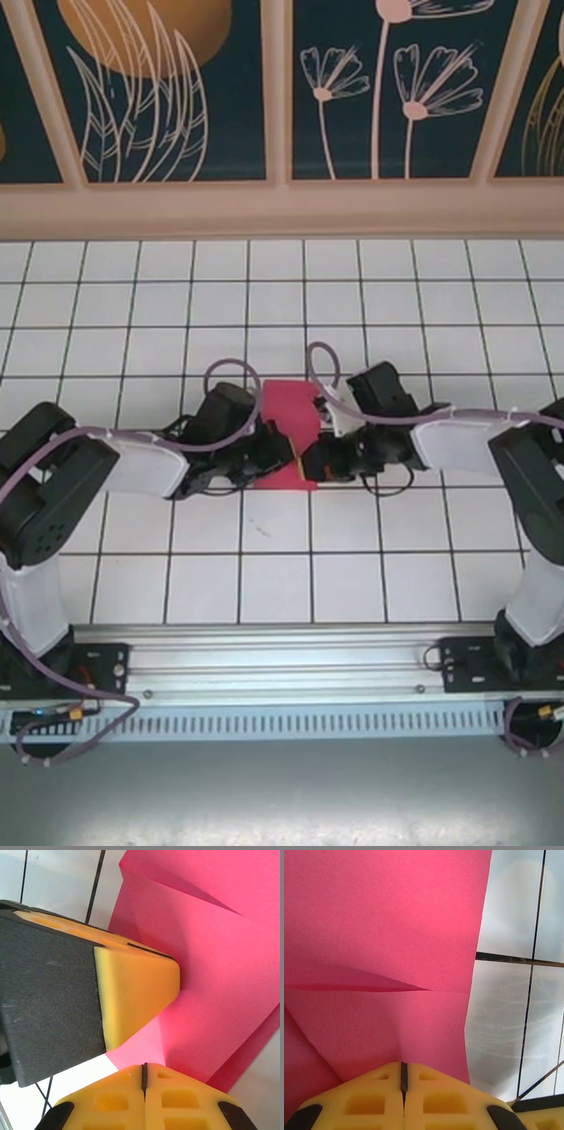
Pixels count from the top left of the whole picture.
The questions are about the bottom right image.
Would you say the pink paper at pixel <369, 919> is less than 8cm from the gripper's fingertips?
yes
